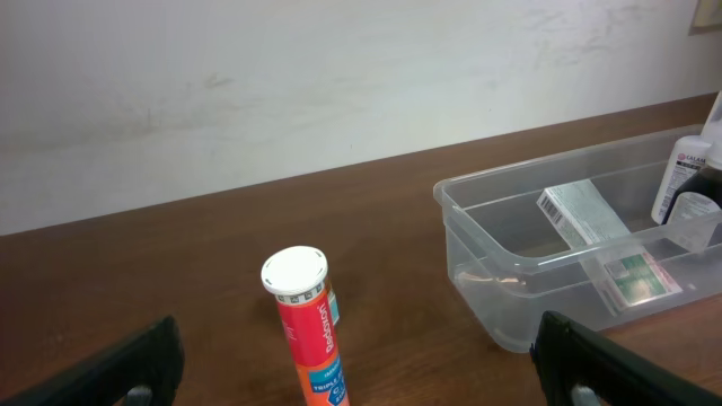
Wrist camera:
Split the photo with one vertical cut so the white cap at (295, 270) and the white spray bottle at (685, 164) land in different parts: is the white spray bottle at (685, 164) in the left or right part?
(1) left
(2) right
(2) right
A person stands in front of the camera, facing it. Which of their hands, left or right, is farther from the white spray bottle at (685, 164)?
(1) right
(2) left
(1) right
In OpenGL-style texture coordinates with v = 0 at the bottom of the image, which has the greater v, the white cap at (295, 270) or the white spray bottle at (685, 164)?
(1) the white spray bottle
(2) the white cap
(1) the white spray bottle
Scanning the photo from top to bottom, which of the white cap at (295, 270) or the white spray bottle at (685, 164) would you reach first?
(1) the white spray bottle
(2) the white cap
(1) the white spray bottle
